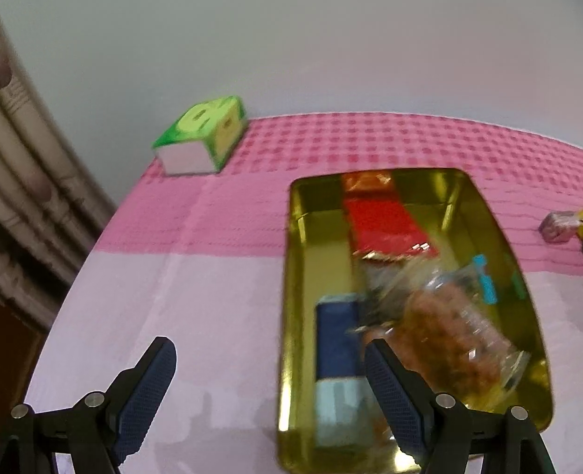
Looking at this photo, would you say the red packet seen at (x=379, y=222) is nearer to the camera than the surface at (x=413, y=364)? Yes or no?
no
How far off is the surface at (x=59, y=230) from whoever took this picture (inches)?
Somewhere near 22.9 inches.
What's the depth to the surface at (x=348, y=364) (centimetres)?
Looks like 17.1 centimetres.
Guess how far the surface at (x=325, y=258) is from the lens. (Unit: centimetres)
Looks like 25.0 centimetres.
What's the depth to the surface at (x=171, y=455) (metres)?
Somewhere near 0.153 metres.
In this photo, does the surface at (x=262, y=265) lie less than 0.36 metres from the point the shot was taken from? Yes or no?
yes
